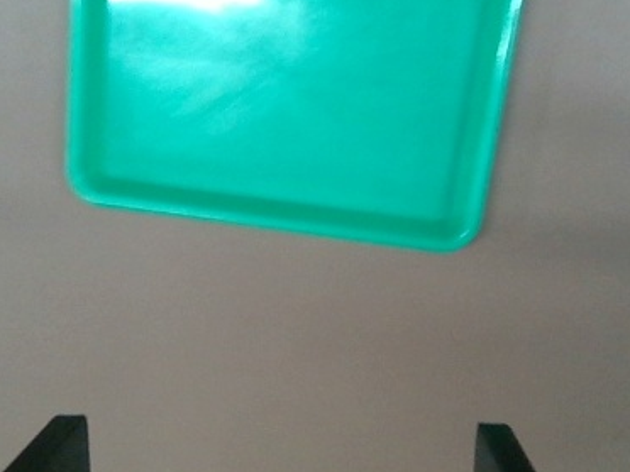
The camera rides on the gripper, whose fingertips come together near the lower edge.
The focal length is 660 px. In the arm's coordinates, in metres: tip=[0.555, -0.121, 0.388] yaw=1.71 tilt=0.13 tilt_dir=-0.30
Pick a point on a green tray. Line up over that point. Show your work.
Green tray: at (290, 61)
Going straight down, the gripper lands at: (336, 192)
Offset right in the image ≈ -0.036 m
Offset up in the image ≈ 0.107 m
Image right, in the arm's axes = (cos(yaw), sin(yaw)) = (cos(1.71), sin(1.71)) = (-0.139, 0.990)
Image up, in the arm's axes = (-sin(yaw), cos(yaw)) = (-0.990, -0.139)
Move = offset right * image right + offset up * image up = -0.036 * (-0.139, 0.990) + 0.107 * (-0.990, -0.139) = (-0.101, -0.051) m
New position = tip + move = (0.555, -0.121) + (-0.101, -0.051) = (0.454, -0.172) m
Length of the move = sqrt((-0.101)^2 + (-0.051)^2) = 0.113 m
Lined up before the move (within 0.02 m)? 0.113 >= 0.02, so no
